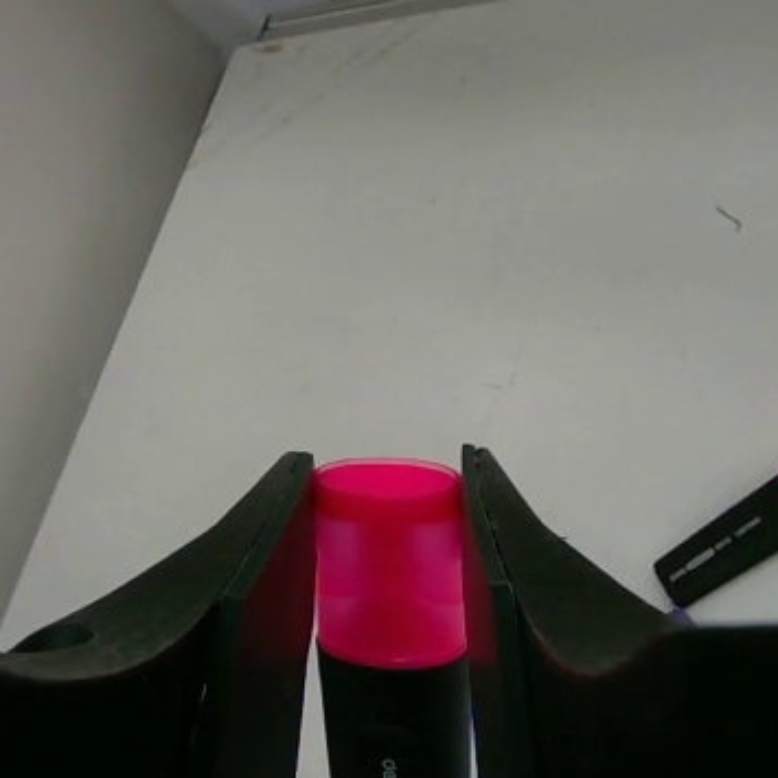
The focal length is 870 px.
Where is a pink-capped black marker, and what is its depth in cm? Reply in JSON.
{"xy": [391, 634], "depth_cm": 14.6}
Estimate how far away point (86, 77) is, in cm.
76.4
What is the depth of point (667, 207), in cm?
46.4
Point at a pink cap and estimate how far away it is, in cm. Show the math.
Position in the image: (386, 513)
Edge pixels: (388, 460), (391, 666)
Apparent size = sqrt((391 - 388)^2 + (666 - 460)^2) = 206 px
Physical size ≈ 3.5 cm
Depth = focal length * physical size / apparent size = 870 * 3.5 / 206 = 14.8 cm
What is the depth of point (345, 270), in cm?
59.8
